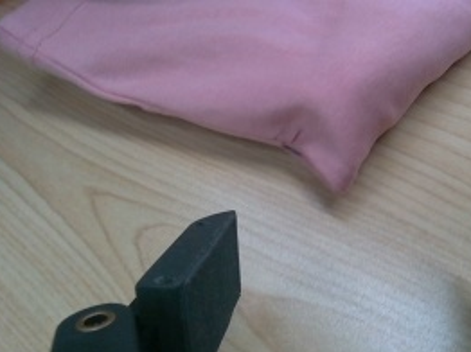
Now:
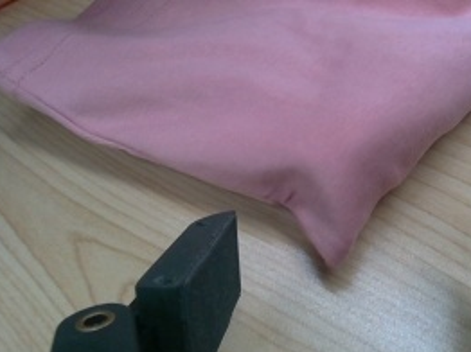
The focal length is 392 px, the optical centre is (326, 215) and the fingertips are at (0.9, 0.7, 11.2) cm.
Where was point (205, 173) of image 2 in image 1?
[217, 119]
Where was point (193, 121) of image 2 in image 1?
[201, 77]
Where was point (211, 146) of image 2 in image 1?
[219, 97]
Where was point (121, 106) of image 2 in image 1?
[131, 70]
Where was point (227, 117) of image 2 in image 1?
[233, 71]
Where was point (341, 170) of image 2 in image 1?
[343, 103]
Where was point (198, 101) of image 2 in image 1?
[207, 57]
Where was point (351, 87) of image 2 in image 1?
[347, 36]
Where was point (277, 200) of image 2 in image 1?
[284, 141]
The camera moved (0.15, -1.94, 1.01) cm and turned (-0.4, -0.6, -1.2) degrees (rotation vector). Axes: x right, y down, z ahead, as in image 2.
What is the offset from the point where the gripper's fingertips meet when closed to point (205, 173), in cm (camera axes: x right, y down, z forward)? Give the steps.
In image 1: (217, 119)
Lens distortion: small
Corrected for the turn = (217, 119) rotated by (0.4, 0.6, 1.2) degrees = (223, 114)
Shift in y = 114 - 173 = -59 px
Pixels from centre = 114 - 215 = -101 px
Depth = (focal length * move down - pixels from centre * move ahead) / shift = (392 * (-1.94) - (-101) * 1.01) / (-59) = (-760.48 - (-102.01)) / (-59) = -658.47 / (-59) = 11.2 cm
Right of the camera = (x - centre x) * depth / focal length = (205 - 326) * 11.2 / 392 = -3.5 cm
Down from the camera = (y - centre y) * depth / focal length = (173 - 215) * 11.2 / 392 = -1.2 cm
From the fingertips = (right, down, depth) - fingertips = (-3.5, -1.2, 11.2) - (0.9, 0.7, 11.2) = (-4.4, -1.9, 0.0) cm
Would closing now pinch that exact spot? maybe
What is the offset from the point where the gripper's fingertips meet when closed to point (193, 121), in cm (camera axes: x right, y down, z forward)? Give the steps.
In image 1: (201, 77)
Lens distortion: small
Corrected for the turn = (201, 77) rotated by (0.4, 0.6, 1.2) degrees = (208, 72)
Shift in y = 72 - 121 = -49 px
Pixels from centre = 72 - 215 = -143 px
Depth = (focal length * move down - pixels from centre * move ahead) / shift = (392 * (-1.94) - (-143) * 1.01) / (-49) = (-760.48 - (-144.43)) / (-49) = -616.05 / (-49) = 12.6 cm
Right of the camera = (x - centre x) * depth / focal length = (193 - 326) * 12.6 / 392 = -4.3 cm
Down from the camera = (y - centre y) * depth / focal length = (121 - 215) * 12.6 / 392 = -3.0 cm
From the fingertips = (right, down, depth) - fingertips = (-4.3, -3.0, 12.6) - (0.9, 0.7, 11.2) = (-5.2, -3.7, 1.4) cm
Would closing now pinch that exact spot? no
